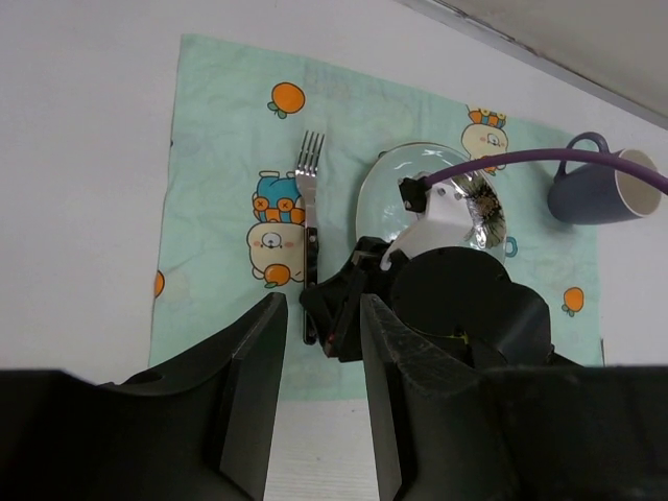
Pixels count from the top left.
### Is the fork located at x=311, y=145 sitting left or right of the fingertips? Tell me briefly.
My answer: left.

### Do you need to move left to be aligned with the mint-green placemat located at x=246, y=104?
yep

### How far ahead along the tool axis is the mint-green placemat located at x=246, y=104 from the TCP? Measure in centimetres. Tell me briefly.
About 30 cm, forward only.

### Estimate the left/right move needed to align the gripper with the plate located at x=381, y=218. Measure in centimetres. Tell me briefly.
Approximately 6 cm to the right.

